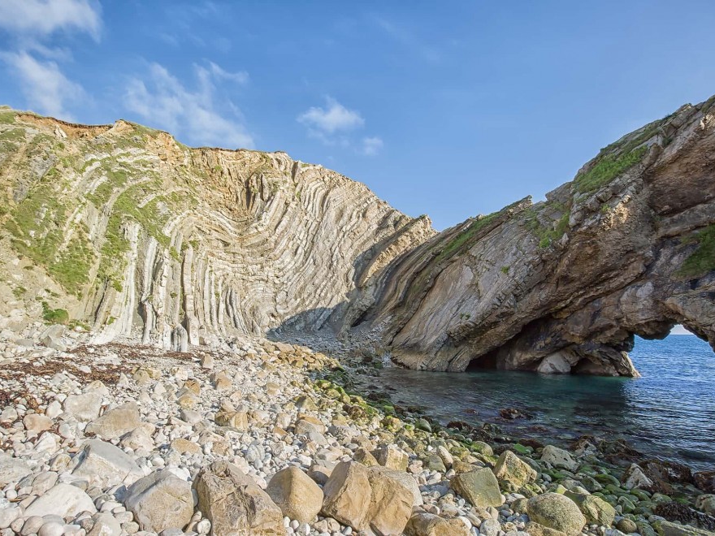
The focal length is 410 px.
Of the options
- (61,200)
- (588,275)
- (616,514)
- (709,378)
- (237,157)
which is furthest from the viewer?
(237,157)

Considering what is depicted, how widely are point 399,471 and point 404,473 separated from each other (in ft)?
0.41

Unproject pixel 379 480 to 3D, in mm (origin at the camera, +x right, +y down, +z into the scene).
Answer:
(373, 3779, 7310)

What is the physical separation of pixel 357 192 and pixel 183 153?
66.4 feet

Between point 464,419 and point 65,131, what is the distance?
37863mm

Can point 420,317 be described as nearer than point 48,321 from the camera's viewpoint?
No

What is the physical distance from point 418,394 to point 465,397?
2.46 m

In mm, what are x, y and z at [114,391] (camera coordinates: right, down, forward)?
(-6610, 3359, 10906)

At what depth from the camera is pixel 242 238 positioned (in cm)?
4073

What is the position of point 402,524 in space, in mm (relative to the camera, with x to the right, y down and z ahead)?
(758, 4359, 7002)

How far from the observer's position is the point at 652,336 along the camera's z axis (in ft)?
89.6

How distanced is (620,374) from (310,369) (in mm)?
25657

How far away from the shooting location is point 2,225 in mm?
18710

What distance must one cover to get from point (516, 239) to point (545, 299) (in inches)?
200

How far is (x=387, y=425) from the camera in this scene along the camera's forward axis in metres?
14.1

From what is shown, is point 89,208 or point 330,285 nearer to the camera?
point 89,208

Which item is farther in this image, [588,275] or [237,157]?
[237,157]

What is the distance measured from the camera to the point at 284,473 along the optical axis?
7.16m

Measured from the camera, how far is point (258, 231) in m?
42.0

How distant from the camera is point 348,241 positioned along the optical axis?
46.1 meters

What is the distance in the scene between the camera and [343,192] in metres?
50.0

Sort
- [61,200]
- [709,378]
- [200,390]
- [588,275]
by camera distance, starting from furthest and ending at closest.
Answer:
[709,378] → [588,275] → [61,200] → [200,390]

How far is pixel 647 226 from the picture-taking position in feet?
84.9
